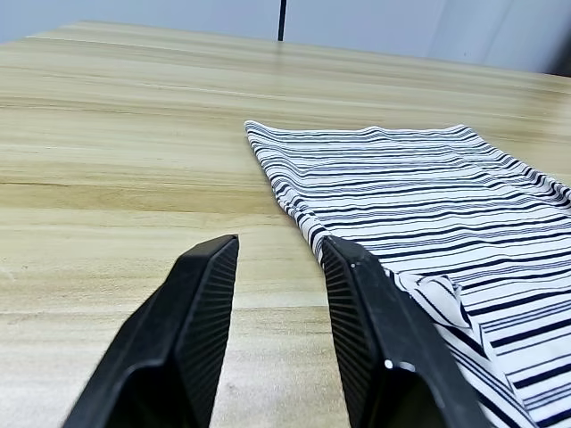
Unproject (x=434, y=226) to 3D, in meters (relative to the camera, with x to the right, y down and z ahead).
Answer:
(0.113, -0.002, 0.209)

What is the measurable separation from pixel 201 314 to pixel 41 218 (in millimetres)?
185

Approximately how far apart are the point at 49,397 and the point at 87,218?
4.49 inches

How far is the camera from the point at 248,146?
10.98 inches

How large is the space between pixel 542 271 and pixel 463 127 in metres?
0.271

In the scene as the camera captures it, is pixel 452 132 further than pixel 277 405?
Yes

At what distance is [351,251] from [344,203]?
148 mm

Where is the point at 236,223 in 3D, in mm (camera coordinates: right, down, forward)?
(-37, -5, 195)

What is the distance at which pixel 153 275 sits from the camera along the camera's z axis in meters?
0.155

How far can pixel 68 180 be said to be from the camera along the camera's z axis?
0.208m

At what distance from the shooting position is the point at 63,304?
0.136m

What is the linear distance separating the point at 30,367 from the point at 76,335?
0.75 inches

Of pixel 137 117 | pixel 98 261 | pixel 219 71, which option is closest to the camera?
pixel 98 261

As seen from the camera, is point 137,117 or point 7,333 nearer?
point 7,333

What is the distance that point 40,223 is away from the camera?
0.571 feet

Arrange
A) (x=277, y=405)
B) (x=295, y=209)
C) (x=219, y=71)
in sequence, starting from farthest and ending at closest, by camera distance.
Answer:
(x=219, y=71)
(x=295, y=209)
(x=277, y=405)

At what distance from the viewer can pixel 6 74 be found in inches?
13.82

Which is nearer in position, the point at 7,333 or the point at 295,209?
the point at 7,333

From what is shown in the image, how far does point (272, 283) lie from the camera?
159 millimetres

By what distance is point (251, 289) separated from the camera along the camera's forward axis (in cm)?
15.5

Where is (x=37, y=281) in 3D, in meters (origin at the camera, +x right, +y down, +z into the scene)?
(-0.134, 0.028, 0.143)

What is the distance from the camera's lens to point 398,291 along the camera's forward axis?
0.064 meters

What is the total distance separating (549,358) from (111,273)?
0.238 metres
